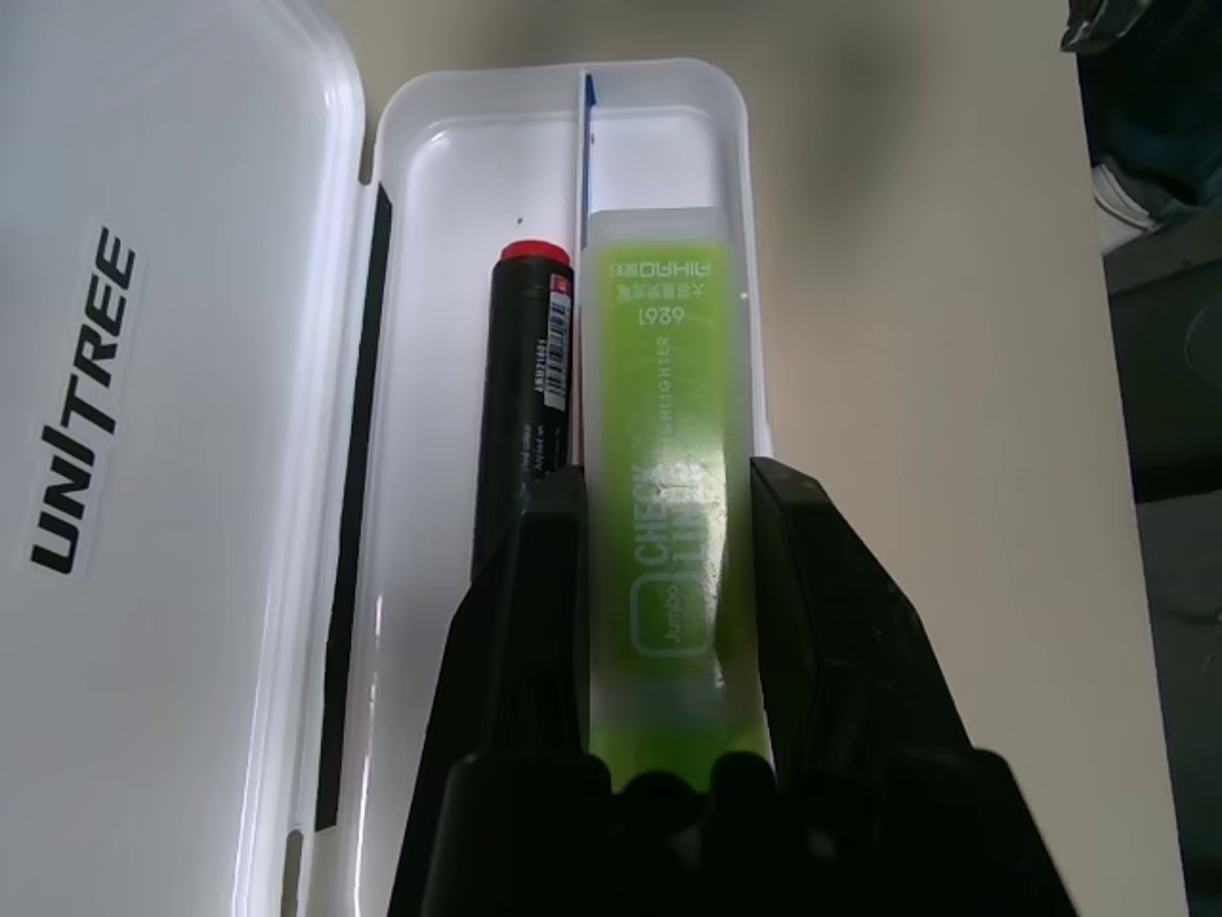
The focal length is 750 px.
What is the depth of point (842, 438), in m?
0.162
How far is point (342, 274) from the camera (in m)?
0.163
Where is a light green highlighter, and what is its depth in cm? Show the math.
Position in the image: (663, 325)
Endpoints: (591, 500), (748, 497)
Span in the image = sqrt((748 - 591)^2 + (500 - 497)^2) = 157 px
Real span ≈ 2.2 cm
Distance = focal length * real span / span in the image = 750 * 2.2 / 157 = 10.5 cm
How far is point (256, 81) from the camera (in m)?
0.145
